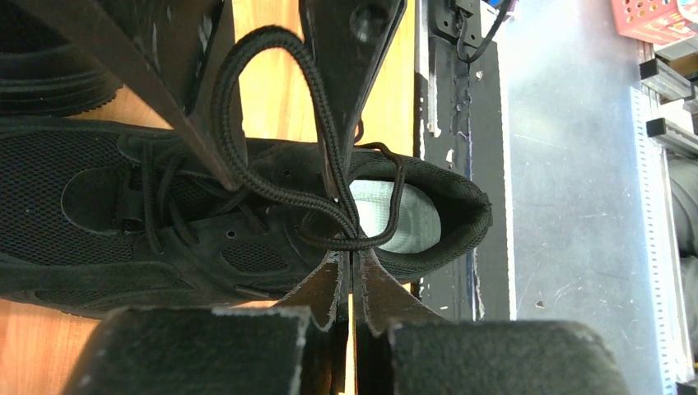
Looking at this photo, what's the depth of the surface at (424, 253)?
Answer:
201 mm
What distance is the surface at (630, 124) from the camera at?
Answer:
578 mm
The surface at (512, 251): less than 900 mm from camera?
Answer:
Yes
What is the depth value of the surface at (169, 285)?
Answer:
165 mm
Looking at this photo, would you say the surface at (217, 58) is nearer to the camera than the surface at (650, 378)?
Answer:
Yes
